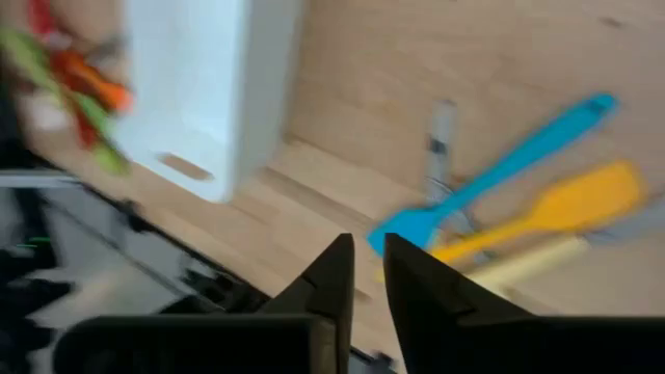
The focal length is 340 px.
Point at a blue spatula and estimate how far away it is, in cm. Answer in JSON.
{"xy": [414, 223], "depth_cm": 29.8}
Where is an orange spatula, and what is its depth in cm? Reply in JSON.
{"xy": [587, 201], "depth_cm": 24.1}
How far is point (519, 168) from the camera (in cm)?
24.4
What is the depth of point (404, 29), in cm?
24.2
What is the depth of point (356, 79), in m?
0.272
